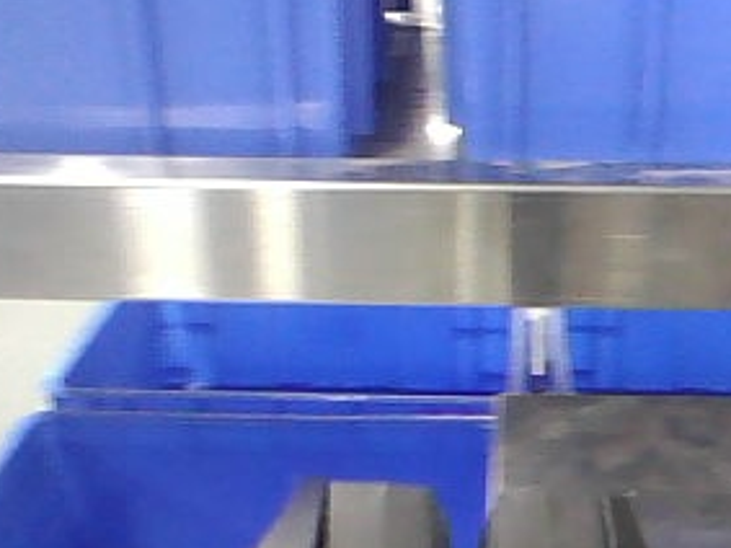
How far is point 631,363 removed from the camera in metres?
1.26

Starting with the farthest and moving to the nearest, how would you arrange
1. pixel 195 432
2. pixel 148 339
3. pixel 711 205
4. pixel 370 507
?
1. pixel 148 339
2. pixel 195 432
3. pixel 711 205
4. pixel 370 507

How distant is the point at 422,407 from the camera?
3.758ft

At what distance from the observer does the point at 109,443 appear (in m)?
1.17

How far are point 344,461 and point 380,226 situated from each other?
64.7 centimetres

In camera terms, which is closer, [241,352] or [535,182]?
[535,182]

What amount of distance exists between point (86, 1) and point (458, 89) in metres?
0.18

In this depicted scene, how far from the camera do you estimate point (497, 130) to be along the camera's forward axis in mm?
611

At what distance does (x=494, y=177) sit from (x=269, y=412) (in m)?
0.63

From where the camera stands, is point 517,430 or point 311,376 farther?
point 311,376

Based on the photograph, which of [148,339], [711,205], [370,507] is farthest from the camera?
[148,339]

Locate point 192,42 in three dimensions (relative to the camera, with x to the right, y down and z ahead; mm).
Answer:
(-81, -109, 609)

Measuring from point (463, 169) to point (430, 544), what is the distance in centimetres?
49.6

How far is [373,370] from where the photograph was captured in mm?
1438

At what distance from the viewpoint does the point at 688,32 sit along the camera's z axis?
0.59 metres

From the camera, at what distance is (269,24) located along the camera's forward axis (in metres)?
0.60

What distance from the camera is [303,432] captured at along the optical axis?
1135 mm

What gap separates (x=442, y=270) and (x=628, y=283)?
8.5cm

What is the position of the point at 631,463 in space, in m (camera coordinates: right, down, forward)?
(0.119, 0.085, 0.564)

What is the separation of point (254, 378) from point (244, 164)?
87.3cm

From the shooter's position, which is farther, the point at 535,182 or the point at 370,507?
the point at 535,182

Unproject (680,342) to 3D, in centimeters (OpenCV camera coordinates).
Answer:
(31.5, 6.8, 125.9)

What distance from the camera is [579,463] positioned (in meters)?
0.57
